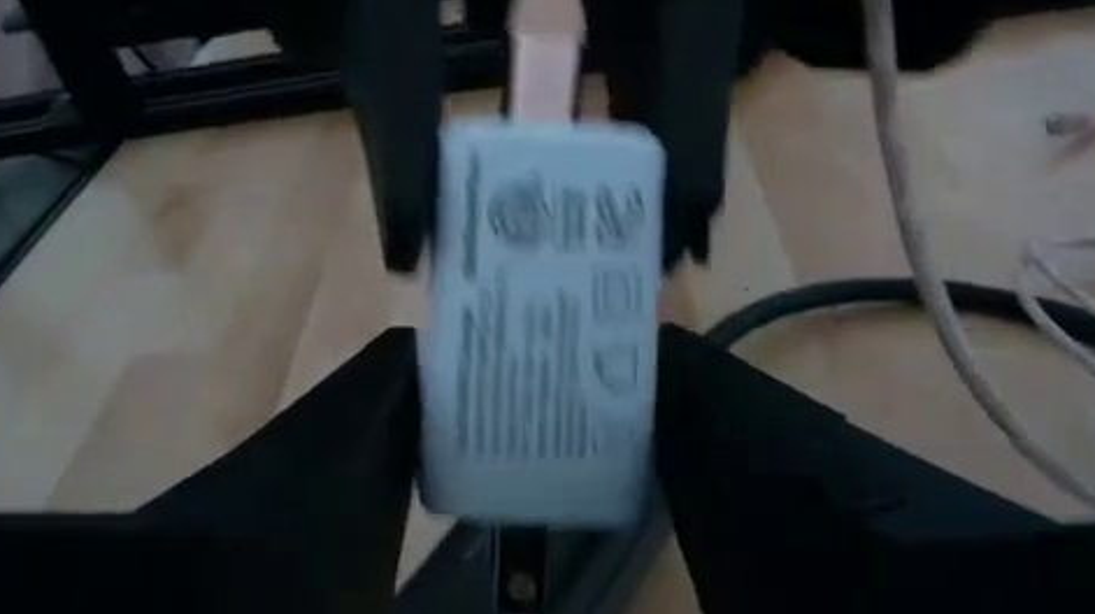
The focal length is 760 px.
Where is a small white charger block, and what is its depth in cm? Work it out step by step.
Position in the image: (547, 261)
Opposite edges: (530, 524), (547, 124)
Span in the image = √((547 - 530)² + (524 - 124)²) = 400 px
Physical span ≈ 4.6 cm
Distance = focal length × physical span / span in the image = 760 × 4.6 / 400 = 8.7 cm
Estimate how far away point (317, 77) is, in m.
0.510
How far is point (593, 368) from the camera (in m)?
0.086
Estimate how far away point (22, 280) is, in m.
0.420
